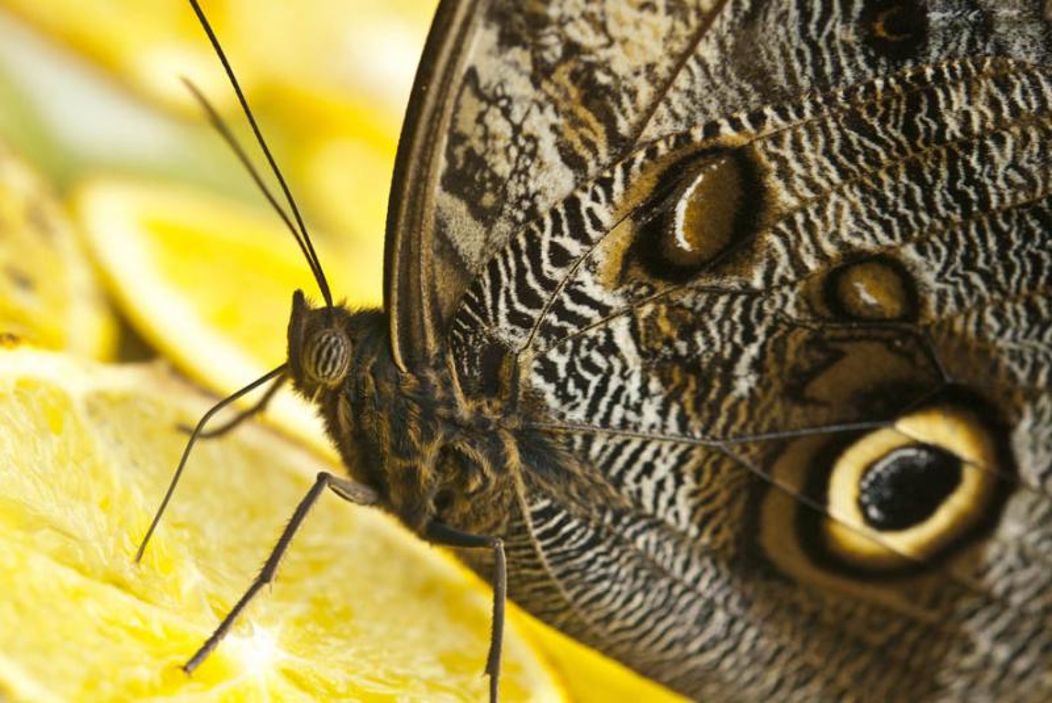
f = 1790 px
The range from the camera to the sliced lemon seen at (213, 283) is 13.0 cm.
